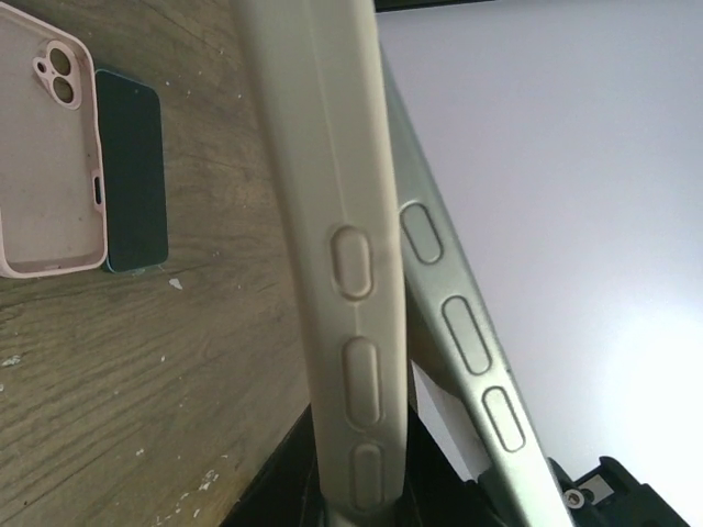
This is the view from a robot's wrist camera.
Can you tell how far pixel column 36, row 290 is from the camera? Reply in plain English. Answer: The camera sees pixel column 36, row 290 at a depth of 10.4 in.
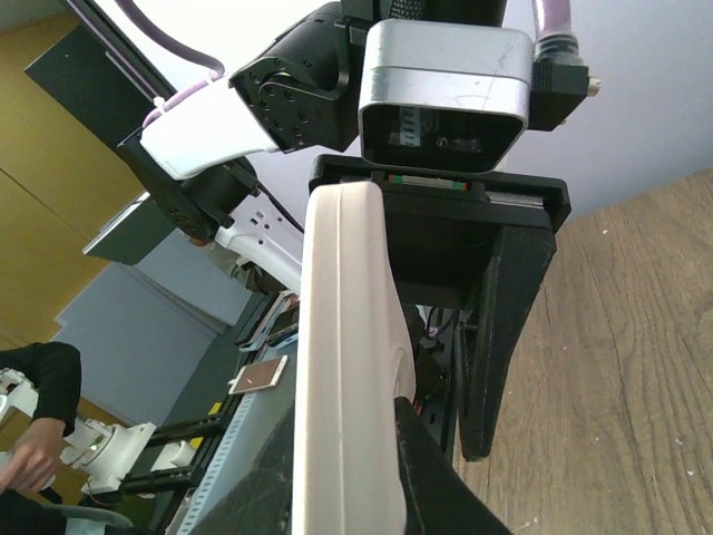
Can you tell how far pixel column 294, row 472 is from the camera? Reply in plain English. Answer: The camera sees pixel column 294, row 472 at a depth of 2.4 in.
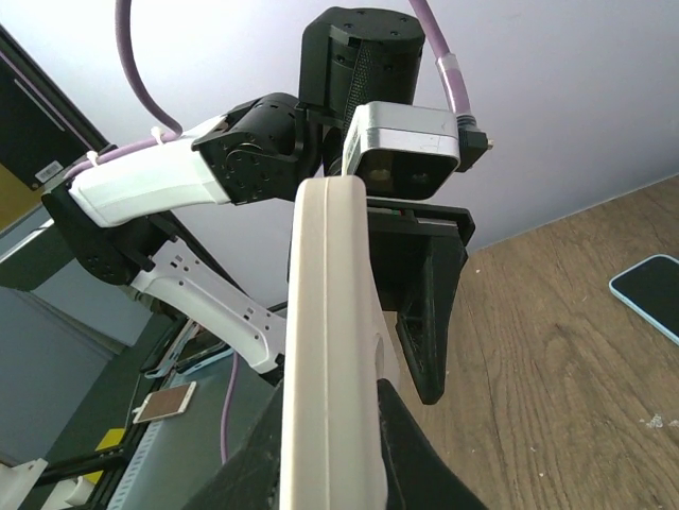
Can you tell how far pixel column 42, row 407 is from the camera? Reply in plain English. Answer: The camera sees pixel column 42, row 407 at a depth of 111.4 in.
